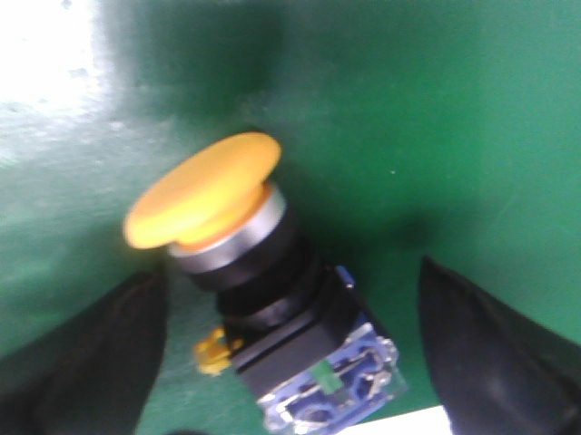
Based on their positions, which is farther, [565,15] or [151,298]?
[565,15]

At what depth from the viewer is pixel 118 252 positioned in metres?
0.119

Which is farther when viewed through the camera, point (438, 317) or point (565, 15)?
point (565, 15)

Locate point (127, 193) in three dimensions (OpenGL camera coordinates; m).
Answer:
(-0.042, 0.001, -0.115)

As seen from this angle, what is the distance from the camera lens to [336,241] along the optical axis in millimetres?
131

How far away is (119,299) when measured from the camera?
0.092m

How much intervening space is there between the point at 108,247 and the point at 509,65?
0.120m

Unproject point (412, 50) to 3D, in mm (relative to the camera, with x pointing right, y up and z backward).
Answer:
(32, 39, -118)

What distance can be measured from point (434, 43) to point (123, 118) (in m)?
0.082

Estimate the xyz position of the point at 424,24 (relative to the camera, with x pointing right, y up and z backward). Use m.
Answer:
(0.035, 0.045, -0.117)

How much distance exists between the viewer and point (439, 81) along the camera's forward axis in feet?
0.399

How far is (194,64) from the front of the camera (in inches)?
4.27

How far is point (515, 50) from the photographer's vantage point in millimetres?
123

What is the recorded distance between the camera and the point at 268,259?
0.106 m

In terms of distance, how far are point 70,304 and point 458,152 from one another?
0.381ft

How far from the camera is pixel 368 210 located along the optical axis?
0.130 metres

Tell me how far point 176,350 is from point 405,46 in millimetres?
107

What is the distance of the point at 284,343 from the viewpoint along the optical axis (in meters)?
0.103

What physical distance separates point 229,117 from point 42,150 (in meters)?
0.045

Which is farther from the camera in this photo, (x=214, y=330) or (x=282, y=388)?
(x=214, y=330)

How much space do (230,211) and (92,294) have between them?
0.049 meters
